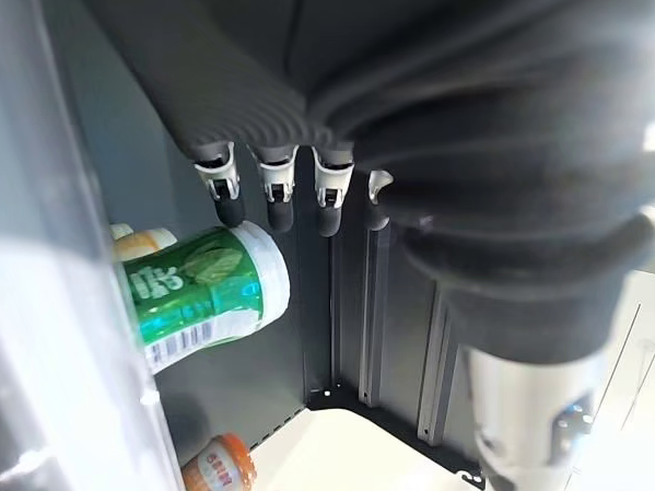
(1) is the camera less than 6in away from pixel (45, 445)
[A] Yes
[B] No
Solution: [A]
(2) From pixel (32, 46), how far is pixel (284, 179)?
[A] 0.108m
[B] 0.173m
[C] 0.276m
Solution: [A]
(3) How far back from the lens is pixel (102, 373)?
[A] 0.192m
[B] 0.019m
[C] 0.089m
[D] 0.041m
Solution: [C]
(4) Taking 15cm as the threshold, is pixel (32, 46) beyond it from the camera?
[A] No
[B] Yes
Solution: [A]
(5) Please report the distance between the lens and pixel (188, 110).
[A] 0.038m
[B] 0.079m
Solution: [B]
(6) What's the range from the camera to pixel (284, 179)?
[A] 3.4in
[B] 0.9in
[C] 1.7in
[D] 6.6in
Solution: [D]
